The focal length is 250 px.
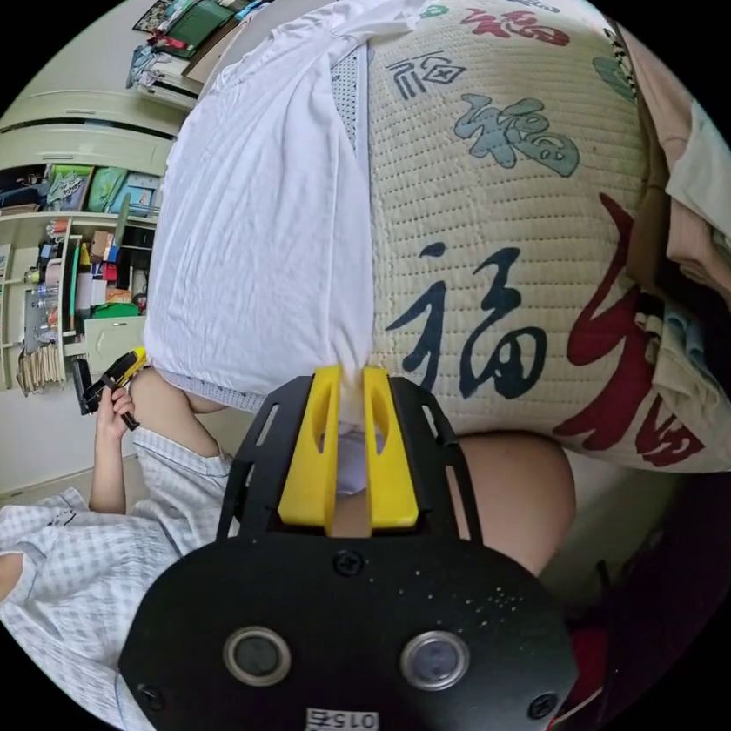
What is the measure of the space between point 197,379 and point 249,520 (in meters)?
0.42

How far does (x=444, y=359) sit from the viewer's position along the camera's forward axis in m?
0.19

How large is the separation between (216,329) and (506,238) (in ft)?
1.14

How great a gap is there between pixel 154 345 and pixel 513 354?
66.9cm

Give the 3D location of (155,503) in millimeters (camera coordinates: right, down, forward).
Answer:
(-474, 307, 376)

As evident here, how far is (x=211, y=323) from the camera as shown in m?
0.31

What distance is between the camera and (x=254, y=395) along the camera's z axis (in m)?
0.30

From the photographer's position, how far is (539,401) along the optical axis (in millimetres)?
159

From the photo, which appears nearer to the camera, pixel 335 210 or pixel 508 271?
pixel 508 271

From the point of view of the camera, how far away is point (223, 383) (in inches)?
12.25

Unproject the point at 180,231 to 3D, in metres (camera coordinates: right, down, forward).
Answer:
(-0.358, -0.268, 0.362)

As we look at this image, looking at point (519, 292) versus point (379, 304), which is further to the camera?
point (379, 304)

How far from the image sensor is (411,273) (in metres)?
0.20

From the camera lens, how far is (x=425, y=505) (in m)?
0.06

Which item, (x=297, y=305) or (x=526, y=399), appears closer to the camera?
(x=526, y=399)

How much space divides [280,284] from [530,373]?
242mm

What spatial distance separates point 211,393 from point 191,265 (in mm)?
222

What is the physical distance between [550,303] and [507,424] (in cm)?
9.8

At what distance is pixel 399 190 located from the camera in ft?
0.63

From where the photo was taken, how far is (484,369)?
17.4 cm

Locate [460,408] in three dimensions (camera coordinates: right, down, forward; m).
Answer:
(0.078, 0.034, 0.191)
